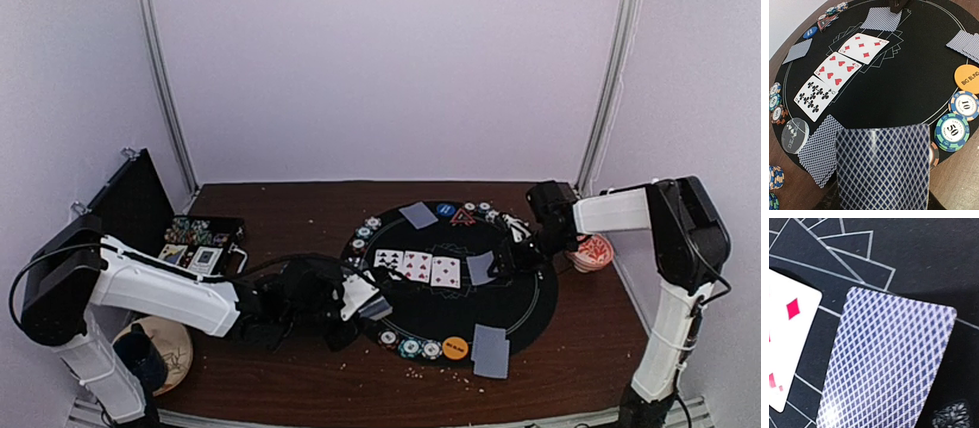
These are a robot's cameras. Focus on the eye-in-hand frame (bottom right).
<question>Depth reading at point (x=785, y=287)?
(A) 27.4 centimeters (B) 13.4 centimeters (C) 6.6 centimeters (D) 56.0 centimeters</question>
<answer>(B) 13.4 centimeters</answer>
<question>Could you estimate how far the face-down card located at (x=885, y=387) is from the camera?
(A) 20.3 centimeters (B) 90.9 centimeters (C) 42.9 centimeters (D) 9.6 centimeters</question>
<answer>(D) 9.6 centimeters</answer>
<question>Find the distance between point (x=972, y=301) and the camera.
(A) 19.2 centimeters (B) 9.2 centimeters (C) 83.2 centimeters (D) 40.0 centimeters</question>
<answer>(B) 9.2 centimeters</answer>
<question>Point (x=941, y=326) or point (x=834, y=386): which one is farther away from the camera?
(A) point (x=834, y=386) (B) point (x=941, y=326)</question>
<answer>(A) point (x=834, y=386)</answer>
